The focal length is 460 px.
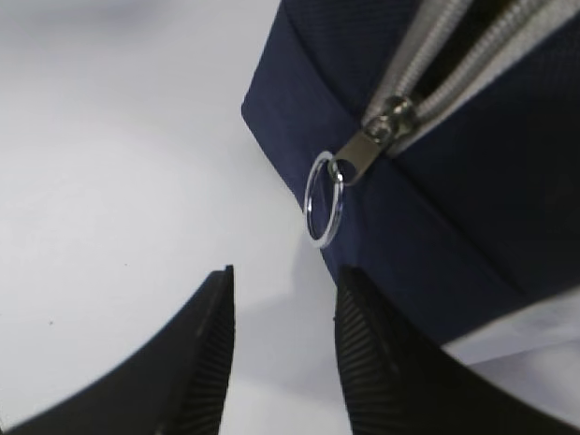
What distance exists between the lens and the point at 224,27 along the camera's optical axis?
0.829 ft

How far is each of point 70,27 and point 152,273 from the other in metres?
0.137

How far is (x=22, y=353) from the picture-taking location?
0.181 m

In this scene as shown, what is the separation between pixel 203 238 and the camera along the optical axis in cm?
21.1

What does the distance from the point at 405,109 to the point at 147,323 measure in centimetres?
14.2

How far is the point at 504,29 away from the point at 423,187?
0.150 ft

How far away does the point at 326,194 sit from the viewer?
150mm

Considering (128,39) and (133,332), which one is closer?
(133,332)

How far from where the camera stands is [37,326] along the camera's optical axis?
0.609 feet

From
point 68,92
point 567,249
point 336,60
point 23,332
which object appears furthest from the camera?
point 68,92

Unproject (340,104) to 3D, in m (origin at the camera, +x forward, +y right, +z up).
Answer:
(0.123, 0.014, 0.031)

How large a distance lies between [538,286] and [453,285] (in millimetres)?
24

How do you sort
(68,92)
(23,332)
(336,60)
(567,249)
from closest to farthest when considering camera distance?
1. (567,249)
2. (336,60)
3. (23,332)
4. (68,92)

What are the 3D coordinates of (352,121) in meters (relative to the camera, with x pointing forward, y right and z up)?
(0.122, 0.017, 0.026)

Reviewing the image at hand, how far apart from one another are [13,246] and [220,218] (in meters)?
0.087

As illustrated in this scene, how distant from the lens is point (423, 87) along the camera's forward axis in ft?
0.323

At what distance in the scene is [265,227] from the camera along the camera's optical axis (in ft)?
0.718

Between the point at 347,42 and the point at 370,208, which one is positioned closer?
the point at 347,42

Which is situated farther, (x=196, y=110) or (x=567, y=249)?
(x=196, y=110)

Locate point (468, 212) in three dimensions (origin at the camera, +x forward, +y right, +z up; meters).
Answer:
(0.109, 0.042, 0.001)

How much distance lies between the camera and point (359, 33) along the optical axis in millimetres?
103

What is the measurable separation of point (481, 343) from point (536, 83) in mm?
92

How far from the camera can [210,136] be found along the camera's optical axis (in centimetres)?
23.0
